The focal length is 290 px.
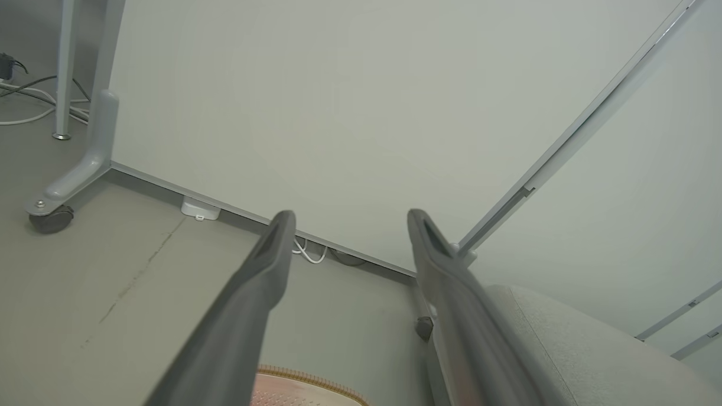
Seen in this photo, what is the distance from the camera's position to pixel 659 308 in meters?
1.137

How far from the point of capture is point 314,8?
0.524 metres

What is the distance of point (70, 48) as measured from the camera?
62.9 cm

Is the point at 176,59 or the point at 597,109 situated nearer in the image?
the point at 176,59

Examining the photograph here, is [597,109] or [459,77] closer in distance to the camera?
[459,77]

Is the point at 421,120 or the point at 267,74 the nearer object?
the point at 267,74

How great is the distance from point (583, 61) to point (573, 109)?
0.109 metres

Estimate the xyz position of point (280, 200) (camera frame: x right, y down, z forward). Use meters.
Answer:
(-0.211, -0.006, 0.754)

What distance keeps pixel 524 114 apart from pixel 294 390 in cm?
74.0

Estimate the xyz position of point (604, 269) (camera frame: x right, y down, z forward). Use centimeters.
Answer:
(86.4, 23.6, 98.8)

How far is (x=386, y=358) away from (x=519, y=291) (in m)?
0.363

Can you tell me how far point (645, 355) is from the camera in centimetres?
63.7

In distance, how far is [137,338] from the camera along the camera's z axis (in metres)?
0.489

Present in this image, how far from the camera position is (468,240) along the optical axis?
2.926 ft

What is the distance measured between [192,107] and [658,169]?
1.219 metres

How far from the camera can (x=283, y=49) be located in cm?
55.7

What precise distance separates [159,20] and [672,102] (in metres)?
1.165

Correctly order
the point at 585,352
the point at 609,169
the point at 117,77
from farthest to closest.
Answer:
the point at 609,169 > the point at 117,77 > the point at 585,352

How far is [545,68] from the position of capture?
2.020 ft

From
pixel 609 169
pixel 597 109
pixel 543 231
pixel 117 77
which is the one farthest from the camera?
pixel 543 231

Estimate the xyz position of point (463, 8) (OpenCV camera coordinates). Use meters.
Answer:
(0.200, -0.379, 0.541)

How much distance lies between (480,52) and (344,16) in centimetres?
29.1

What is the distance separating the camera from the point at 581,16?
0.559m
